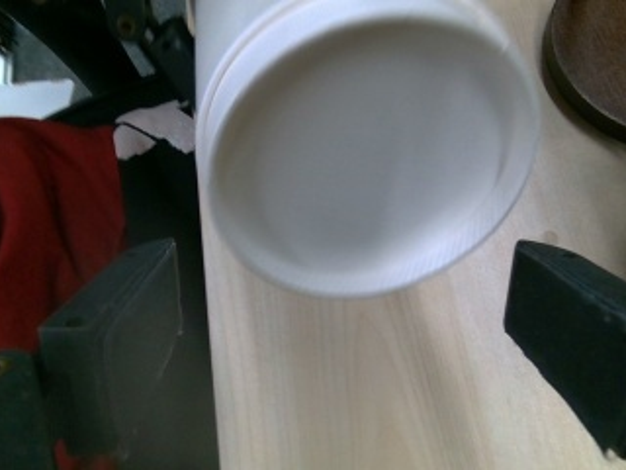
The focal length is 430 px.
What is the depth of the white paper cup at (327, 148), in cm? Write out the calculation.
True size ≈ 6.1 cm
Edges: (198, 148), (535, 148)
Size in the image = 535 - 198 = 337 px
Depth = focal length * true size / size in the image = 430 * 6.1 / 337 = 7.8 cm
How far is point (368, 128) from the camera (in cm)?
7.6
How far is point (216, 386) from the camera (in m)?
0.19
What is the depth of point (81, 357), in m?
0.06
